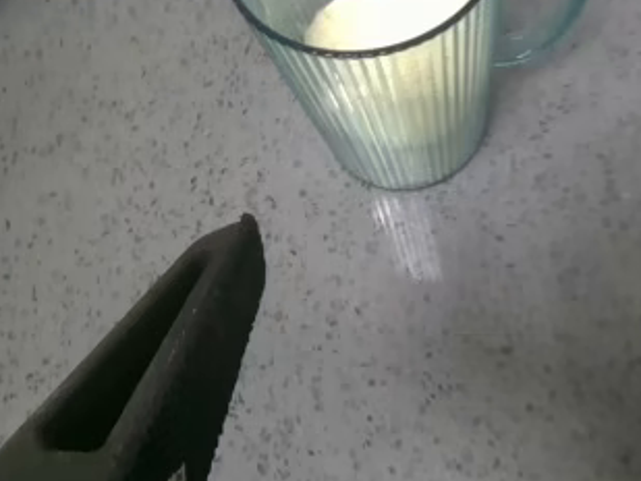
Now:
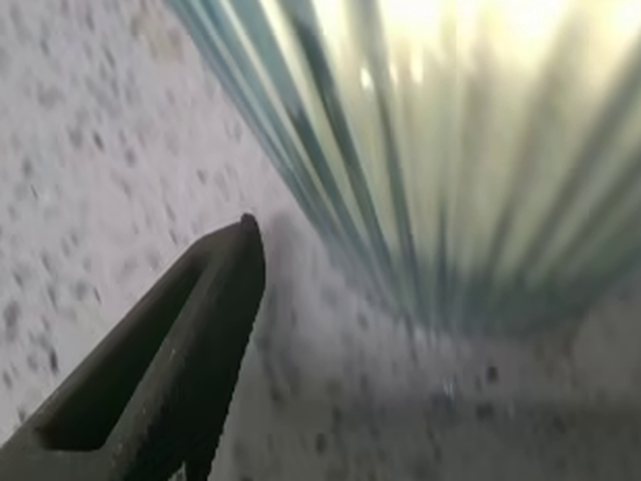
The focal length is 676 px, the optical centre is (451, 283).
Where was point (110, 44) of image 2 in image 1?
[236, 57]
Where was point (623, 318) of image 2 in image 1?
[468, 183]
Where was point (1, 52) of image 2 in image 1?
[186, 63]
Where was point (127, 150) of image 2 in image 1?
[243, 108]
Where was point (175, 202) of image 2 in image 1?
[265, 131]
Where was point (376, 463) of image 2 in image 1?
[349, 243]
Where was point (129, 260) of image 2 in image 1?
[244, 157]
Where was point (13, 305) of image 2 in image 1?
[195, 176]
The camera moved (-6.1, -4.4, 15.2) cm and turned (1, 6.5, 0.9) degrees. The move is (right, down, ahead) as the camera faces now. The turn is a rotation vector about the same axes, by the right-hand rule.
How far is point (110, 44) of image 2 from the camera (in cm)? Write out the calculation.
In image 1: (236, 57)
Lens distortion: small
With the camera's turn undone = (236, 57) rotated by (-1, -6.5, -0.9) degrees = (146, 64)
Shift in x = 146 - 110 = 36 px
Pixels from centre = 146 - 451 = -305 px
Depth = (focal length * move right - pixels from centre * move ahead) / shift = (676 * (-6.1) - (-305) * 15.2) / 36 = (-4123.6 - (-4636)) / 36 = 512.4 / 36 = 14.2 cm
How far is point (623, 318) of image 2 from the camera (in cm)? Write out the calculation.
In image 1: (468, 183)
Lens distortion: small
With the camera's turn undone = (468, 183) rotated by (-1, -6.5, -0.9) degrees = (390, 195)
Shift in x = 390 - 623 = -233 px
Pixels from centre = 390 - 451 = -61 px
Depth = (focal length * move right - pixels from centre * move ahead) / shift = (676 * (-6.1) - (-61) * 15.2) / (-233) = (-4123.6 - (-927.2)) / (-233) = -3196.4 / (-233) = 13.7 cm
